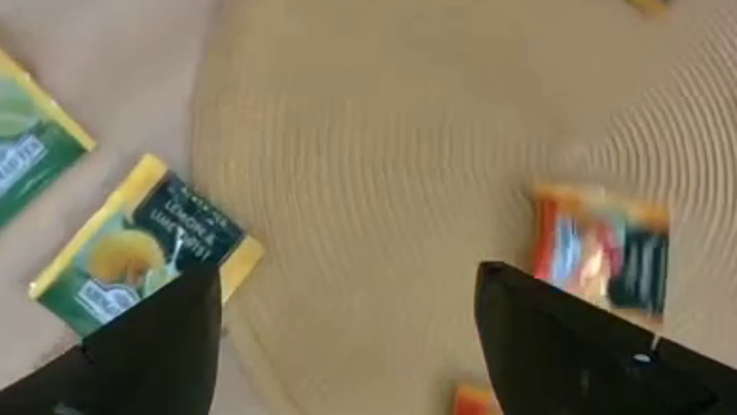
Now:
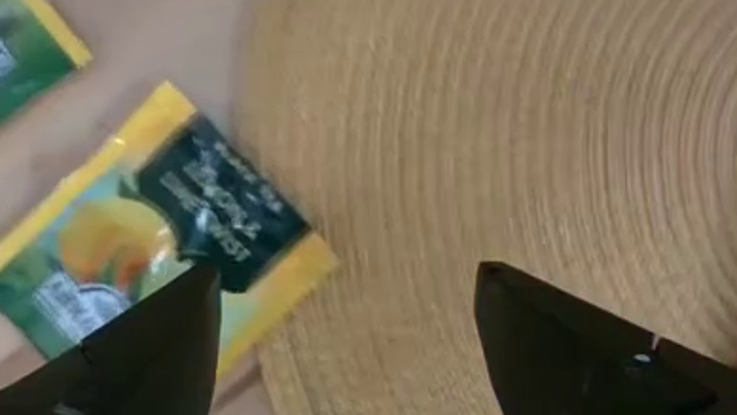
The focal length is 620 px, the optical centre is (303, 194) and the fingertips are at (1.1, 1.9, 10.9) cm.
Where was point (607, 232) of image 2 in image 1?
[425, 216]
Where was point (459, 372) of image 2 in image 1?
[350, 316]
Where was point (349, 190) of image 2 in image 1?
[267, 208]
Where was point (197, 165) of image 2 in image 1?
[172, 203]
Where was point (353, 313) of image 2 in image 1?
[278, 284]
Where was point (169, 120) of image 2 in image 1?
[152, 177]
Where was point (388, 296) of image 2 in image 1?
[298, 270]
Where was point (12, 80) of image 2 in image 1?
[46, 163]
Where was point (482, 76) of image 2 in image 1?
[340, 134]
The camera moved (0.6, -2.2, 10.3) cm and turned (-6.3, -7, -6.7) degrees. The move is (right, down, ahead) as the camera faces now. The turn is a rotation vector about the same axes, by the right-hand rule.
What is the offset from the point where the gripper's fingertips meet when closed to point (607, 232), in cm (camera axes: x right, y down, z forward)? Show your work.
In image 1: (425, 216)
Lens distortion: small
Without the rotation = (425, 216) rotated by (6.3, 7, 6.7) degrees = (507, 167)
Disparity in x = 507 - 607 = -100 px
Pixels from centre = 507 - 303 = 204 px
Depth = (focal length * move right - pixels from centre * move ahead) / disparity = (620 * 0.6 - 204 * 10.3) / (-100) = (372 - 2101.2) / (-100) = -1729.2 / (-100) = 17.3 cm
Right of the camera = (x - centre x) * depth / focal length = (607 - 303) * 17.3 / 620 = 8.5 cm
Down from the camera = (y - centre y) * depth / focal length = (232 - 194) * 17.3 / 620 = 1.1 cm
Offset = (right, down, depth) - fingertips = (8.5, 1.1, 17.3) - (1.1, 1.9, 10.9) = (7.4, -0.8, 6.4) cm
Would the fingertips close on that exact spot? no
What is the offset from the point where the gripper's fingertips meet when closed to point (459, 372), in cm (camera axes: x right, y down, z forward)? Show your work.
In image 1: (350, 316)
Lens distortion: small
Without the rotation = (350, 316) rotated by (6.3, 7, 6.7) degrees = (415, 257)
Disparity in y = 257 - 372 = -115 px
Pixels from centre = 257 - 194 = 63 px
Depth = (focal length * move down - pixels from centre * move ahead) / disparity = (620 * (-2.2) - 63 * 10.3) / (-115) = (-1364 - 648.9) / (-115) = -2012.9 / (-115) = 17.5 cm
Right of the camera = (x - centre x) * depth / focal length = (459 - 303) * 17.5 / 620 = 4.4 cm
Down from the camera = (y - centre y) * depth / focal length = (372 - 194) * 17.5 / 620 = 5.0 cm
Offset = (right, down, depth) - fingertips = (4.4, 5.0, 17.5) - (1.1, 1.9, 10.9) = (3.3, 3.1, 6.6) cm
Would the fingertips close on that exact spot? no
